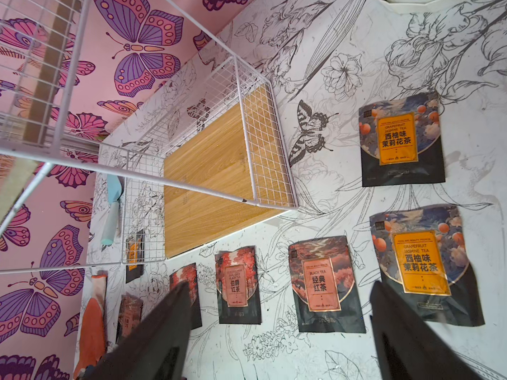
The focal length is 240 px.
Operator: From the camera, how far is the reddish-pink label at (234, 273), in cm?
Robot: 35 cm
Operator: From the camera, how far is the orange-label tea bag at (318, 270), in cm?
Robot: 28 cm
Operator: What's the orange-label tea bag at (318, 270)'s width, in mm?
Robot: 37 mm
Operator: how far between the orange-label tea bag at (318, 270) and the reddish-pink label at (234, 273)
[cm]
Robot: 14 cm
